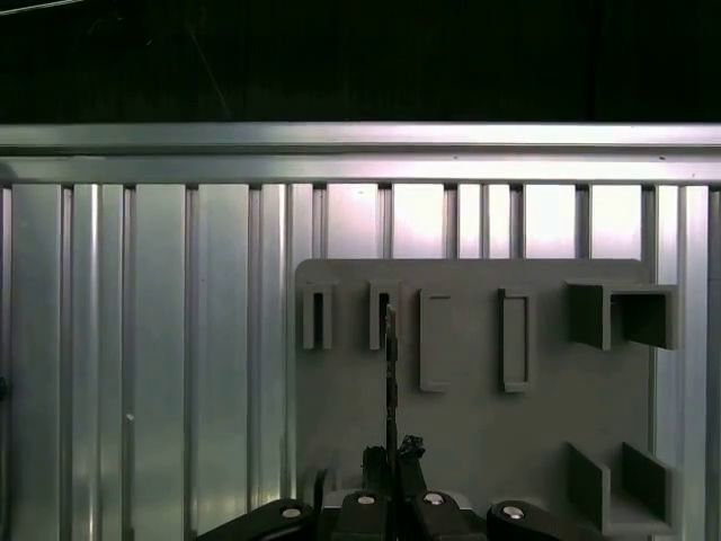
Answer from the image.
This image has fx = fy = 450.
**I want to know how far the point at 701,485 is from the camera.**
0.266 m

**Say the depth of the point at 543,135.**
0.264 m

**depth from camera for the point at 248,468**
0.272 m

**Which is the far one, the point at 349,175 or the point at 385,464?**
the point at 349,175

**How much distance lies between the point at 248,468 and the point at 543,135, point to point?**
0.268 m

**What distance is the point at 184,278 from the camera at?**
0.271 m

